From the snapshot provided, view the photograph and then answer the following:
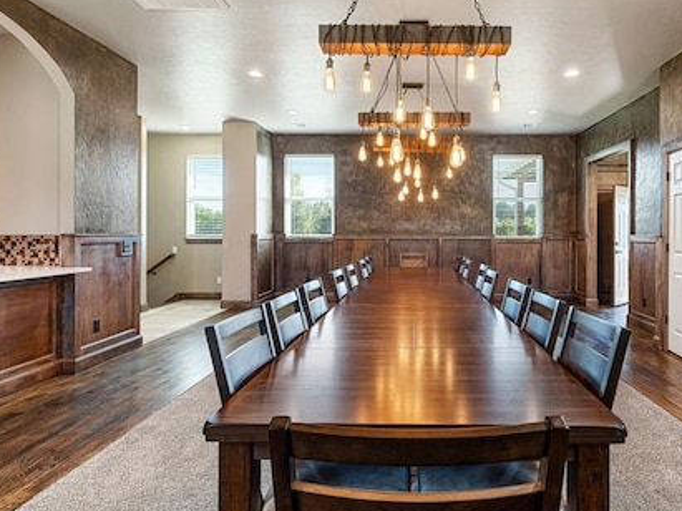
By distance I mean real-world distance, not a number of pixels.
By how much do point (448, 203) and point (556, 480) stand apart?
790 cm

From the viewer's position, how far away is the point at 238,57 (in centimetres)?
486

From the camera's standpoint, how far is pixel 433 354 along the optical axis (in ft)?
5.48

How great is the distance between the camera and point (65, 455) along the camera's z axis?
9.34 ft

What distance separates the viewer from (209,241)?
899 cm

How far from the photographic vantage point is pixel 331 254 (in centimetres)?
856

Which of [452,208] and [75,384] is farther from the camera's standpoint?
[452,208]

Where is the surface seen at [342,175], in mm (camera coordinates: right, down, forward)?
(76, -1399, 8510)

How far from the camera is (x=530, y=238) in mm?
8147

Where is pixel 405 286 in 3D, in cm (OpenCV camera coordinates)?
(51, 23, 371)

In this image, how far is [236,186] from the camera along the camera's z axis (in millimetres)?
7808

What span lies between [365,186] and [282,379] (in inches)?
284

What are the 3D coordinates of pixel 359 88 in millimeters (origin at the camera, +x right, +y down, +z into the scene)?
(240, -1949, 5681)

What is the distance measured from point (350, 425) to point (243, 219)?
694 centimetres

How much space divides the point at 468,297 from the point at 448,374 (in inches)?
66.0

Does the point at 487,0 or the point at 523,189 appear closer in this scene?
the point at 487,0

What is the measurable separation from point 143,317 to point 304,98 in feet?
12.5

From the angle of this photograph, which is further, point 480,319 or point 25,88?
point 25,88

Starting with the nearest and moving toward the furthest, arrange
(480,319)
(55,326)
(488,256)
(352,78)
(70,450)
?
(480,319) → (70,450) → (55,326) → (352,78) → (488,256)

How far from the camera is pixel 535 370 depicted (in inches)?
56.3

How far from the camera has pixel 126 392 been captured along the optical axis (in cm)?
390

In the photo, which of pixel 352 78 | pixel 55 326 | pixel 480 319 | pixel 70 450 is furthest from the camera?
pixel 352 78

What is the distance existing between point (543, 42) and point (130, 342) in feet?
15.8
